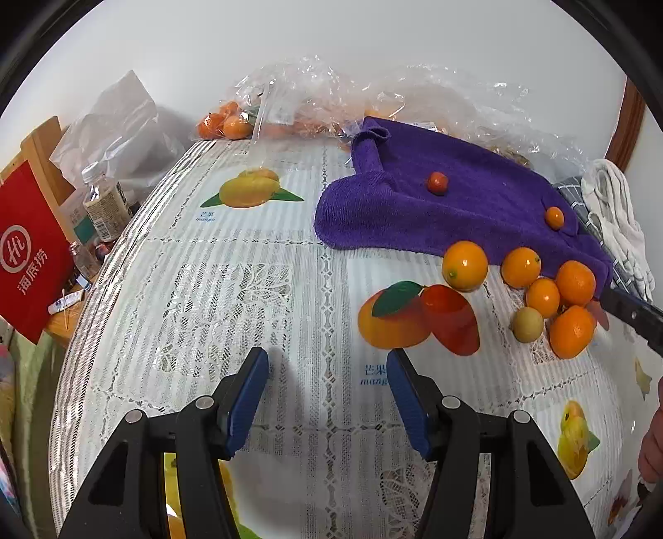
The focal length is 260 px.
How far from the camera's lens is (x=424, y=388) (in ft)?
0.268

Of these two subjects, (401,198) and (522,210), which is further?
(522,210)

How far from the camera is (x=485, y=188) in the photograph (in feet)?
0.856

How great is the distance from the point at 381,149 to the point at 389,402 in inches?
10.71

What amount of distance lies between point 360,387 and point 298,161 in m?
0.231

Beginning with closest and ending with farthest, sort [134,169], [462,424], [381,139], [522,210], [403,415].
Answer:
[462,424]
[403,415]
[381,139]
[522,210]
[134,169]

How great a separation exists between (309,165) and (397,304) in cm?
17.8

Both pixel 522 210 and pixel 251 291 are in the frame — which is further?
pixel 522 210

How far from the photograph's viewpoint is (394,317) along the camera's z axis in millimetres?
145

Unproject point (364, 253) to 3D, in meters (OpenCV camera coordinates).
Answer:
(0.025, -0.024, 0.174)

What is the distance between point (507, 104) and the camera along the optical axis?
0.260 m

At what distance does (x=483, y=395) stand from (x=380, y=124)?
0.317 m

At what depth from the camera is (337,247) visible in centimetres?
17.0

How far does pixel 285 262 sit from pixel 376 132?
7.24 inches

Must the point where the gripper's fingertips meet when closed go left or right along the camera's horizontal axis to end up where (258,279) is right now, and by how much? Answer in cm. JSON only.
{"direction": "left", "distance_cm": 4.2}

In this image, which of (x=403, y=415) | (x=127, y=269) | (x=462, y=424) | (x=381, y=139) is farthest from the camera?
(x=381, y=139)

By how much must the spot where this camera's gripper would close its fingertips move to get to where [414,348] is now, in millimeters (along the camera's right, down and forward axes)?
(49, -1, 4)

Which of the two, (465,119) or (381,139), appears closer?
(381,139)

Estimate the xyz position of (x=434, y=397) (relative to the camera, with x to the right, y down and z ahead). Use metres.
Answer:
(0.037, 0.038, 0.077)

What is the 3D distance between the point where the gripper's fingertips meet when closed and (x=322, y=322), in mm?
18

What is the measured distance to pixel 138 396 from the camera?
99 mm

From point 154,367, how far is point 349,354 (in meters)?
0.108

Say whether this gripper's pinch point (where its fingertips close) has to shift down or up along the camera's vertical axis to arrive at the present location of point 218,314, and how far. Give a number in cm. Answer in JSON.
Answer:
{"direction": "up", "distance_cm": 1.9}

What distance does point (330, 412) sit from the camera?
11.1 centimetres

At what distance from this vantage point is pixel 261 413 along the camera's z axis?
0.352 ft

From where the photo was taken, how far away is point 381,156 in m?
0.259

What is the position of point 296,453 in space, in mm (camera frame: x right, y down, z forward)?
(-14, 75, 98)
